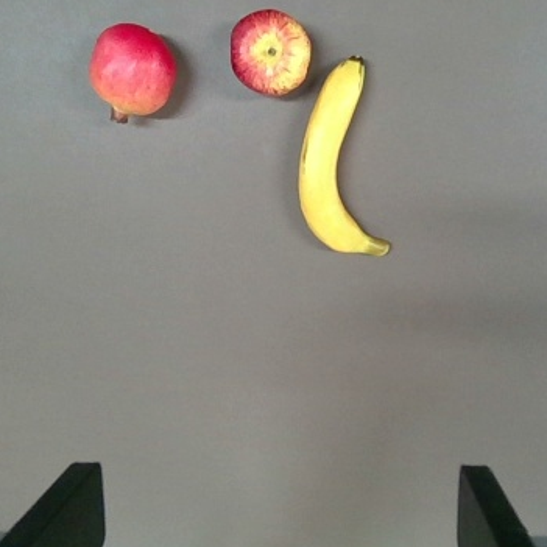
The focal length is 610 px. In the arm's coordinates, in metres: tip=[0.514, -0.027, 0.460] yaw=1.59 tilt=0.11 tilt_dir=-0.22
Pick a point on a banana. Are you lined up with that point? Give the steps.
Banana: at (328, 169)
Where the gripper would land: (319, 241)
Offset right in the image ≈ 0.010 m
Offset up in the image ≈ 0.075 m
Image right, in the arm's axes = (cos(yaw), sin(yaw)) = (cos(1.59), sin(1.59)) = (-0.019, 1.000)
Image up, in the arm's axes = (-sin(yaw), cos(yaw)) = (-1.000, -0.019)
Move = offset right × image right + offset up × image up = 0.010 × (-0.019, 1.000) + 0.075 × (-1.000, -0.019) = (-0.075, 0.009) m
Target = tip + move = (0.514, -0.027) + (-0.075, 0.009) = (0.439, -0.018) m
Length of the move = √((-0.075)² + 0.009²) = 0.076 m
Lined up (within 0.02 m)? 0.076 ≥ 0.02, so no
